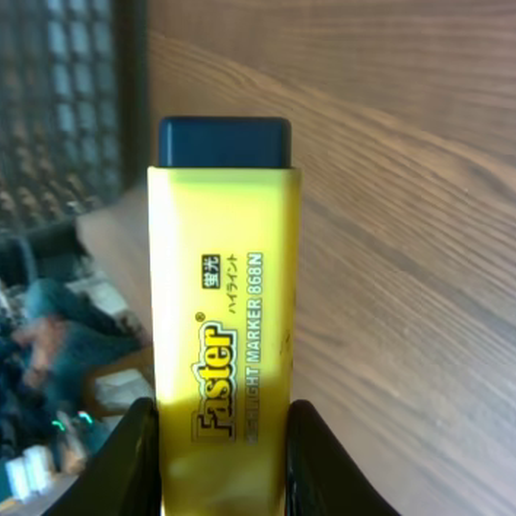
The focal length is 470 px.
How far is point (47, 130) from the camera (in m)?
0.454
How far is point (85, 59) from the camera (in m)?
0.449
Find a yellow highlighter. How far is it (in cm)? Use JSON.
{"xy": [223, 182], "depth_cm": 7.3}
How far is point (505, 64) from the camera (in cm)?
21.2
